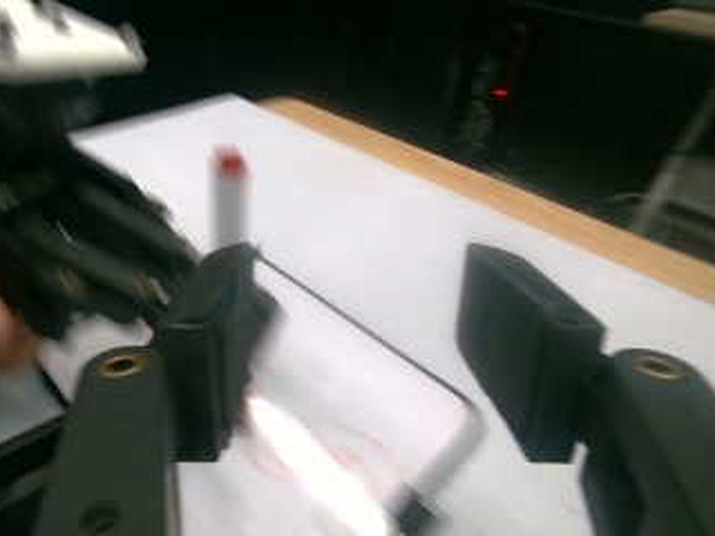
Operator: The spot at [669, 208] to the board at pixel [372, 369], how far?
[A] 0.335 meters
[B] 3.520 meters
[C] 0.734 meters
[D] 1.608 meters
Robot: [D] 1.608 meters
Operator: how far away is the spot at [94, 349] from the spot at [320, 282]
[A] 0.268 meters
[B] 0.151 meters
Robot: [B] 0.151 meters
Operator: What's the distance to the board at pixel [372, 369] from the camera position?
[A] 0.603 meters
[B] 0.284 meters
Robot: [B] 0.284 meters
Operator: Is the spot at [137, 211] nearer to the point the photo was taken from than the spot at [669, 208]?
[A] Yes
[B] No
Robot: [A] Yes
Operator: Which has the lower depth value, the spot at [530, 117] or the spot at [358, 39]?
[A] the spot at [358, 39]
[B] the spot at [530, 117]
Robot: [A] the spot at [358, 39]
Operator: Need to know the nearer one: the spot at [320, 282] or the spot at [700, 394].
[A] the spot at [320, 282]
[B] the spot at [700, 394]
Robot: [B] the spot at [700, 394]
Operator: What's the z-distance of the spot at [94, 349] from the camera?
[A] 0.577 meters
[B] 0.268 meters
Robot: [B] 0.268 meters
